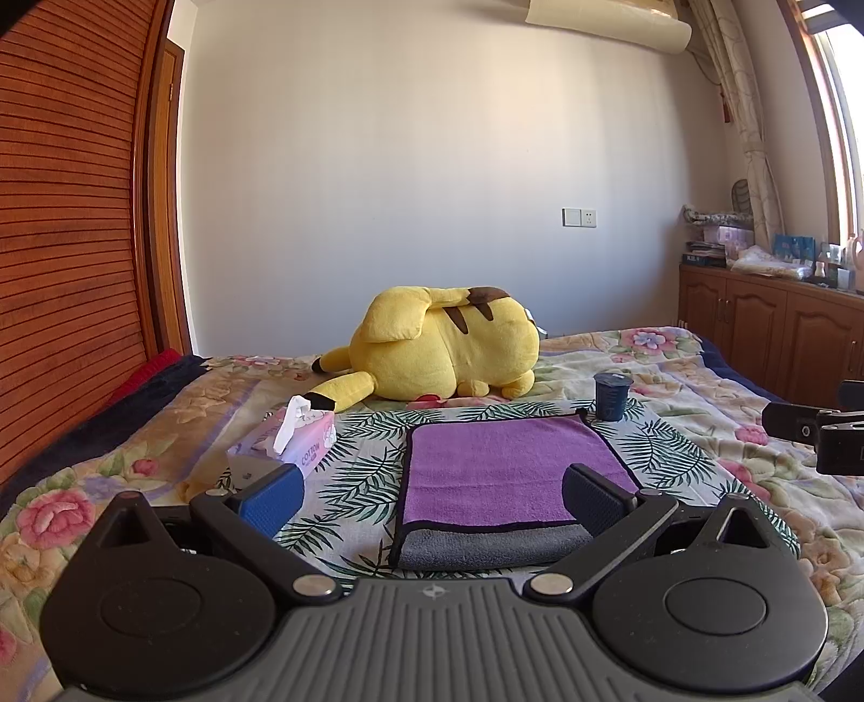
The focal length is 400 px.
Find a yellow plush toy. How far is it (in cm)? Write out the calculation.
Location: (418, 342)
Edges: (416, 287), (424, 394)
Apparent size = sqrt((424 - 416)^2 + (394 - 287)^2) = 107 px
Actual size: about 20.9 cm
Distance = focal length * actual size / apparent size = 400 * 20.9 / 107 = 78.1 cm
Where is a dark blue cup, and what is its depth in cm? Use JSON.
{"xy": [613, 386], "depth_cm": 58.9}
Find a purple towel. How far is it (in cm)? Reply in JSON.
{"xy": [472, 478], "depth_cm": 47.0}
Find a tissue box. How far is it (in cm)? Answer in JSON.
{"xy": [313, 439], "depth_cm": 49.5}
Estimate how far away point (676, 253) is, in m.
1.71
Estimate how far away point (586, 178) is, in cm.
161.1
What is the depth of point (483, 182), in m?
1.62
